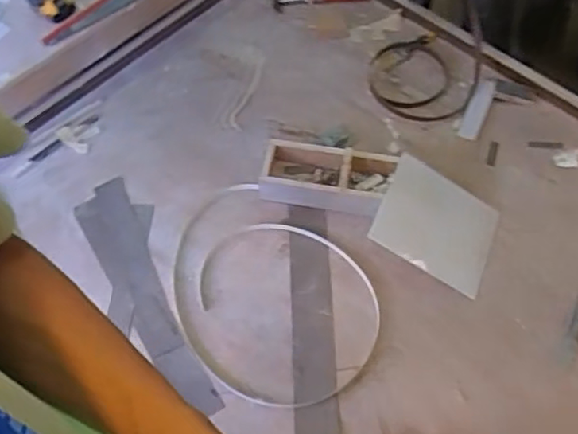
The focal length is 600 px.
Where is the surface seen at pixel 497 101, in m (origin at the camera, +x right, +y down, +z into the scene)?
(0.636, -0.351, 1.835)

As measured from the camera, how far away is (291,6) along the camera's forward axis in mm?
2065

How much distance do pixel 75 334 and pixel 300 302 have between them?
1146 millimetres

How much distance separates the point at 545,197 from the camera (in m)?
1.676

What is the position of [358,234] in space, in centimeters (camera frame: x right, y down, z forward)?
(18.2, 4.6, 154.8)

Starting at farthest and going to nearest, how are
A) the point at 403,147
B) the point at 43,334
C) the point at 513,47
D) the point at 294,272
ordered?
the point at 513,47 → the point at 403,147 → the point at 294,272 → the point at 43,334

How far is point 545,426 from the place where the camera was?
52.82 inches

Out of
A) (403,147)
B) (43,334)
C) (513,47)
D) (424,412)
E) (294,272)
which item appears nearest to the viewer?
(43,334)

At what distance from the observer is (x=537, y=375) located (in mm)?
1396

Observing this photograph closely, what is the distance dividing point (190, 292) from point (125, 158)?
0.483 metres

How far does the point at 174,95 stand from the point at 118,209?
42.6cm

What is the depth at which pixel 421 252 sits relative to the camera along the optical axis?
1.517 metres

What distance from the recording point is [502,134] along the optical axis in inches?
69.87

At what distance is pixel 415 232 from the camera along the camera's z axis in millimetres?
1532

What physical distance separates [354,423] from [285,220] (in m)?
0.555

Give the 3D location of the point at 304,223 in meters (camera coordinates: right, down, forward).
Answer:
(0.042, 0.017, 1.582)

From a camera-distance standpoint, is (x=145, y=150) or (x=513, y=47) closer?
(x=145, y=150)

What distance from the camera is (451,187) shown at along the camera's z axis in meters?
1.558

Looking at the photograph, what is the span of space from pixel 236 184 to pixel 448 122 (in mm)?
659

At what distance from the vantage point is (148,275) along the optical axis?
5.132ft

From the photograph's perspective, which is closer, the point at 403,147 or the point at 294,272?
the point at 294,272

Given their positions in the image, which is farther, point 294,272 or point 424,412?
point 294,272

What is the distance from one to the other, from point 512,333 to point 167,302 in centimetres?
86.5
